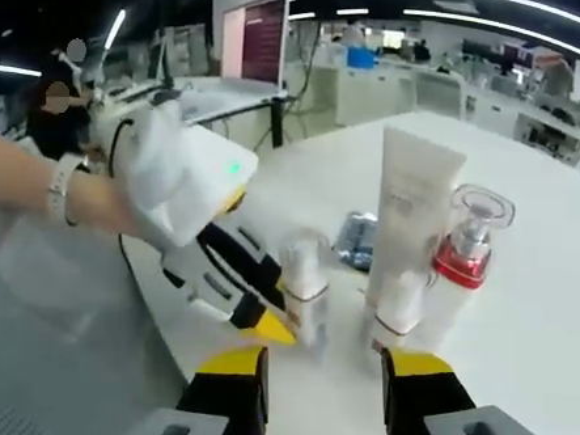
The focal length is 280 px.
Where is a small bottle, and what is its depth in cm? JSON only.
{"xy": [307, 254], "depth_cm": 17.4}
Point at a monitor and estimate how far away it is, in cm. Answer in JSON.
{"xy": [254, 34], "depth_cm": 54.0}
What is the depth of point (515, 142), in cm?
84.1
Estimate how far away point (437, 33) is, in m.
3.919
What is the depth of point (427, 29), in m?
3.990
